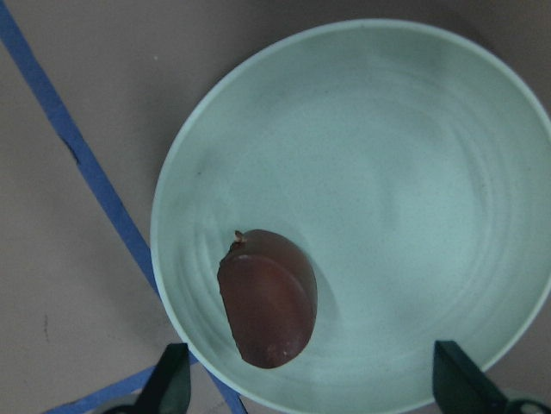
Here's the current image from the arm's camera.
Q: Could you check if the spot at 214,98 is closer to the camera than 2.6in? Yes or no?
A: No
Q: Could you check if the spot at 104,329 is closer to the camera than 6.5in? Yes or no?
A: No
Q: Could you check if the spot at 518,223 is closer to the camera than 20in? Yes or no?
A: Yes
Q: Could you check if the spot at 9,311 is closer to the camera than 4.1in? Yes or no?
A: No
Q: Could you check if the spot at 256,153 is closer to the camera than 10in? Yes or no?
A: Yes
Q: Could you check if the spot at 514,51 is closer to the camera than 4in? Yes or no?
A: No
